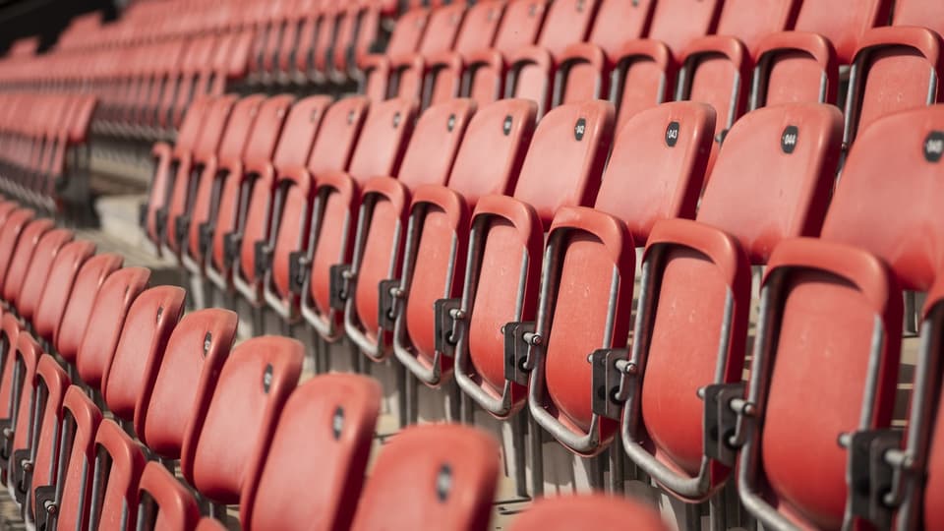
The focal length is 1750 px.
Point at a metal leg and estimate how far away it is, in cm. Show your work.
Location: (535, 456)
Endpoints: (526, 410), (538, 496)
Span in pixels = sqrt((538 - 526)^2 + (496 - 410)^2) = 87 px
Real span ≈ 18.4 cm
Distance = focal length * real span / span in pixels = 1750 * 18.4 / 87 = 370.1 cm
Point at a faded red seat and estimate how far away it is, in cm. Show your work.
Location: (522, 243)
Endpoints: (475, 396), (578, 104)
Span in pixels = sqrt((578 - 475)^2 + (396 - 104)^2) = 310 px
Real span ≈ 67.3 cm
Distance = focal length * real span / span in pixels = 1750 * 67.3 / 310 = 379.9 cm
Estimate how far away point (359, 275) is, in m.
4.363
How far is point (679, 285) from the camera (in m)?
3.264
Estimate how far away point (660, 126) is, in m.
3.631
